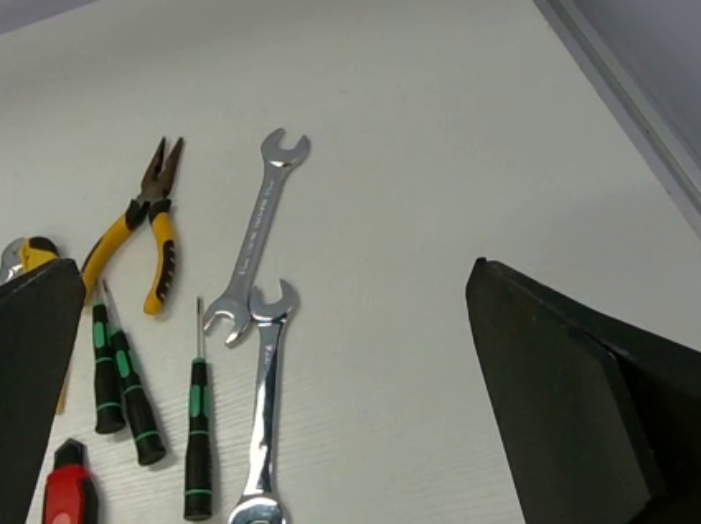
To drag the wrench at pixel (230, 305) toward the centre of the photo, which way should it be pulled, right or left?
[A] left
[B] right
B
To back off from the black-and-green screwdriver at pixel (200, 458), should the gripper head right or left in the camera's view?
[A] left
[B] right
B
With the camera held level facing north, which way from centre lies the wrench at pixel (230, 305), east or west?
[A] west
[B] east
A
